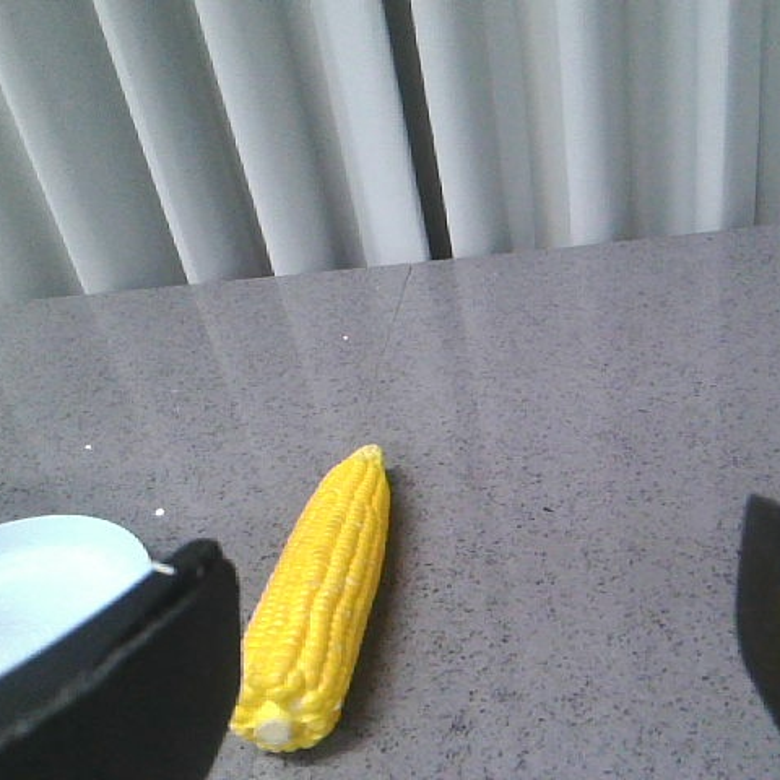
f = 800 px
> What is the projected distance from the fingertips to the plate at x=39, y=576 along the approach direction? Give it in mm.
The plate at x=39, y=576 is 274 millimetres ahead.
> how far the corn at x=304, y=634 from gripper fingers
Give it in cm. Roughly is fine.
Around 23 centimetres, I'd say.
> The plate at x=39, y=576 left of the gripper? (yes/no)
yes
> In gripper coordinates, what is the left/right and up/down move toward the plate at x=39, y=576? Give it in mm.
You'd move 244 millimetres to the left and 188 millimetres down.
